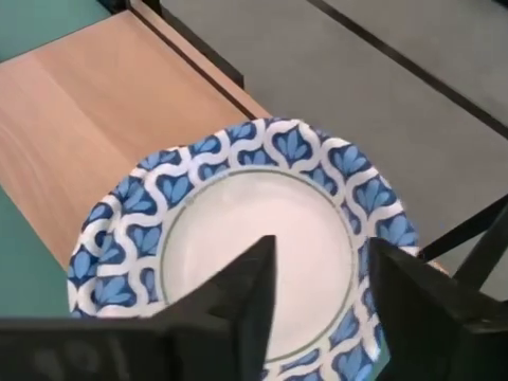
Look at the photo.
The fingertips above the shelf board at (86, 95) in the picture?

No.

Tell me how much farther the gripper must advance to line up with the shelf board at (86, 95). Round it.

27 cm.

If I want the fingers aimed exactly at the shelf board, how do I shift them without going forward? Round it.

Left by 23 cm, up by 3 cm.

